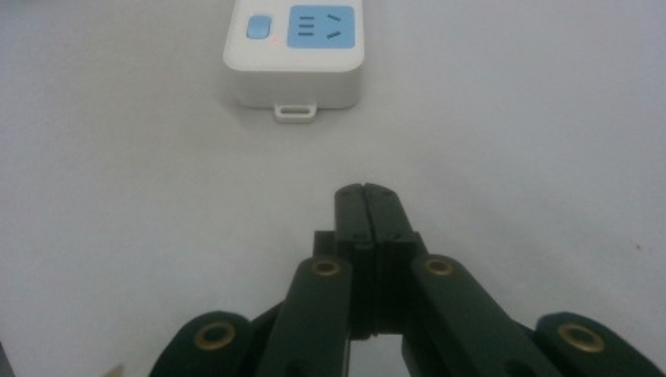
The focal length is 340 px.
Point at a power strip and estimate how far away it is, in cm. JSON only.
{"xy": [294, 51], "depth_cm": 16.9}
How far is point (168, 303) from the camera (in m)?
0.138
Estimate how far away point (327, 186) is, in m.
0.166
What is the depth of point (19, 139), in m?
0.176
